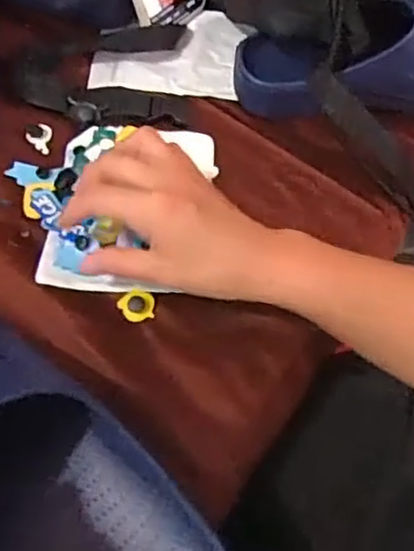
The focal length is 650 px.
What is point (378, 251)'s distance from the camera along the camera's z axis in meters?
0.507

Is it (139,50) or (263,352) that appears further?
(139,50)

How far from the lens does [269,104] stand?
539 millimetres

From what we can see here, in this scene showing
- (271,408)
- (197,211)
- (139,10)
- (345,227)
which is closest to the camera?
(197,211)

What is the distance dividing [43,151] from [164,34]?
15.6 cm

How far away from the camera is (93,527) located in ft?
1.263

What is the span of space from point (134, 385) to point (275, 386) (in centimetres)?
9.4

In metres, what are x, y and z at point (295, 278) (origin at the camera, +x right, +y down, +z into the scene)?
(0.056, 0.002, 0.413)

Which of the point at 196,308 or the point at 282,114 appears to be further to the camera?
the point at 282,114

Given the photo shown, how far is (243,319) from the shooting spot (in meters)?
0.466

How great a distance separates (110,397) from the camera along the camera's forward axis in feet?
1.460

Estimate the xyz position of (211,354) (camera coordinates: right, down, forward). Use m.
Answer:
(0.004, 0.053, 0.458)

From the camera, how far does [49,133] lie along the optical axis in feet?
1.774

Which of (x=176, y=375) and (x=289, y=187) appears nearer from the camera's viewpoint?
(x=176, y=375)

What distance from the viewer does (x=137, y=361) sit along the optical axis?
1.487 feet

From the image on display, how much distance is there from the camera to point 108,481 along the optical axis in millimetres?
392

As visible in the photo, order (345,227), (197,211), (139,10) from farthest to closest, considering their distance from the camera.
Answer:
(139,10) → (345,227) → (197,211)

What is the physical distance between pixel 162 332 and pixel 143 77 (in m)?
0.243

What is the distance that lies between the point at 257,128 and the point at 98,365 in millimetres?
241

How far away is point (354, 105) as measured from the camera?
496 mm

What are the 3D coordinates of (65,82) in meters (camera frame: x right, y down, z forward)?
(-0.122, -0.167, 0.563)

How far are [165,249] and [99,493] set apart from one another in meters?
0.143

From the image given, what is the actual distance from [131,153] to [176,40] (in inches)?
8.25
